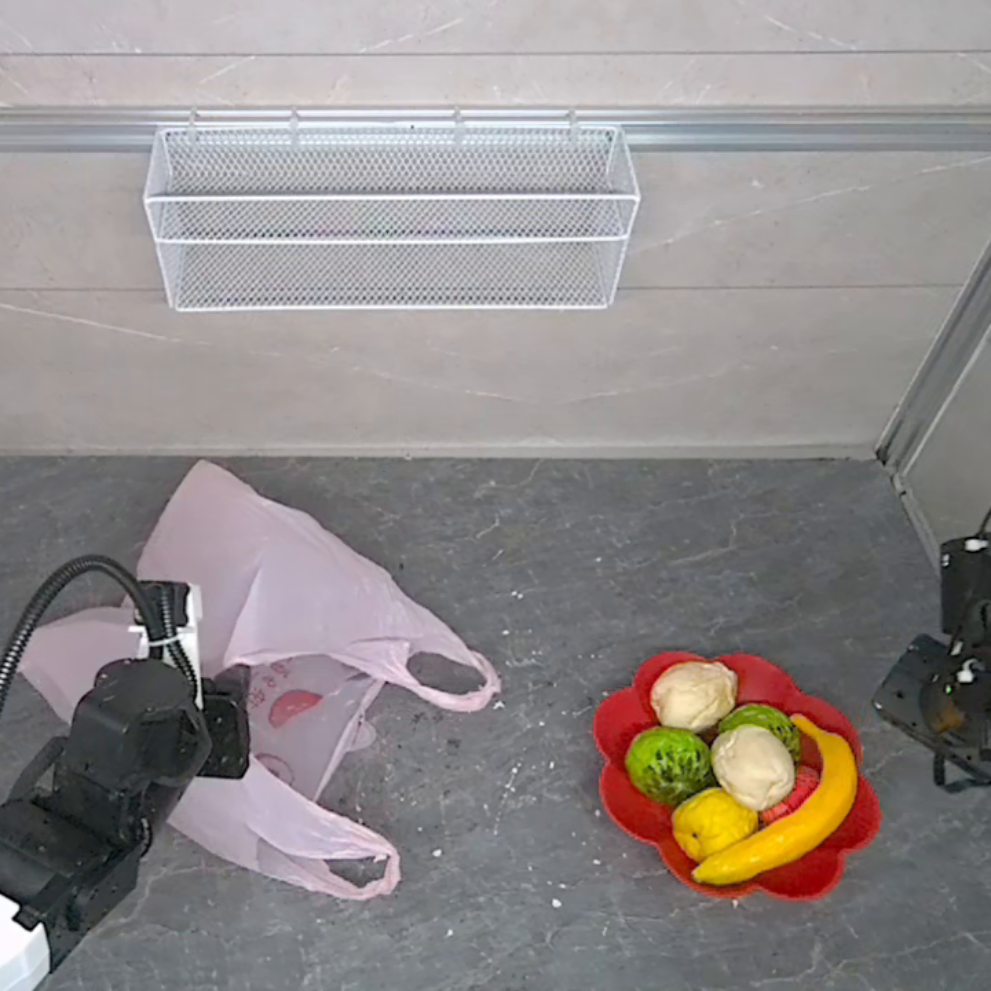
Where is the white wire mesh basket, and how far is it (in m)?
(244, 233), 0.955 m
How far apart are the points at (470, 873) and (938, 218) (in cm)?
80.6
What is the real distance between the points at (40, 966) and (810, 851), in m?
0.634
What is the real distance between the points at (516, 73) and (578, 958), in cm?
78.5
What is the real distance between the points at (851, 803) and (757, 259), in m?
0.563
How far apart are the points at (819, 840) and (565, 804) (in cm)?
22.0
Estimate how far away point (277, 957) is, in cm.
85.5
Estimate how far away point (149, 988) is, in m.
0.836
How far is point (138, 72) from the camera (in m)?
0.907
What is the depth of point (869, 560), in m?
1.137
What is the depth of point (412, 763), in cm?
97.1
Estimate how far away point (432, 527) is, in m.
1.165
